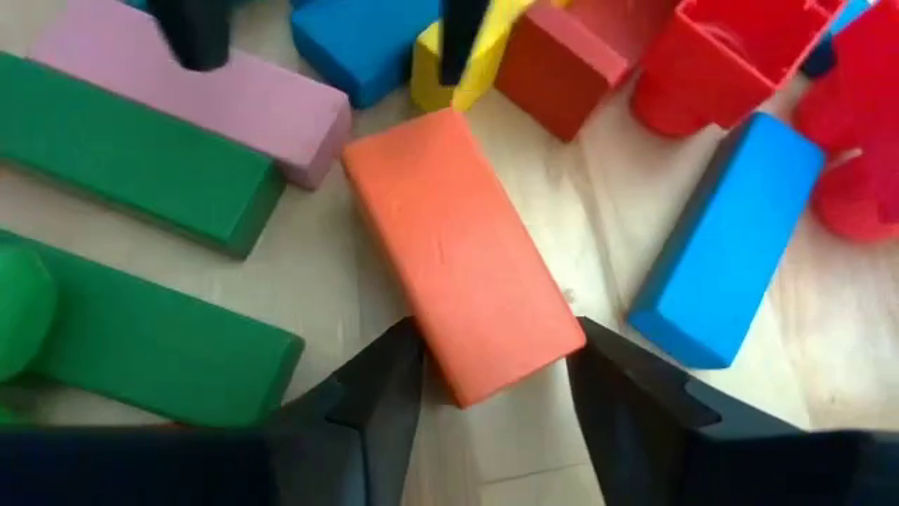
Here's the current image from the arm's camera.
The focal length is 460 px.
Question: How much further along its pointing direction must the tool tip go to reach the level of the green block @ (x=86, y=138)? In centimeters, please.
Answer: 1.3 centimeters.

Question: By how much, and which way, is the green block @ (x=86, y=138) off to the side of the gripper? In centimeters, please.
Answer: Left by 9.7 centimeters.

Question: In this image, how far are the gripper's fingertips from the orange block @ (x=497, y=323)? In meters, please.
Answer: 0.020 meters.

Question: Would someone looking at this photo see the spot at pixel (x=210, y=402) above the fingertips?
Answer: No.

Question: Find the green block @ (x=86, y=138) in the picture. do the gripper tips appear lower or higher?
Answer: Lower.

